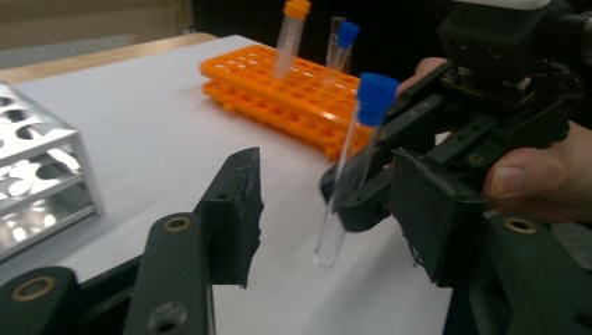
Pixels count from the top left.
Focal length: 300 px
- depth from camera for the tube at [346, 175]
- By my estimate, the tube at [346, 175] is 14.5 centimetres from the camera.
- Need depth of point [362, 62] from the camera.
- The camera is separated from point [362, 62] by 112.2 centimetres.
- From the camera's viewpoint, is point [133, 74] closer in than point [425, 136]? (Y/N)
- N.
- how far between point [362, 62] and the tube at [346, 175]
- Measured in 3D, the distance from point [362, 62] to the tube at [346, 175] is 107.7 centimetres.
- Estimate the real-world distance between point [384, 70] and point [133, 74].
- The actual distance between point [384, 70] and point [133, 74] is close to 88.6 centimetres.
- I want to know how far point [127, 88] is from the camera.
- The camera's distance to point [127, 88] comes out to 38.5 centimetres.
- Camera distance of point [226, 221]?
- By my estimate, point [226, 221] is 7.5 centimetres from the camera.
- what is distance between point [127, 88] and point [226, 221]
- The Euclidean distance from point [127, 88] to point [226, 221] measures 38.5 centimetres.
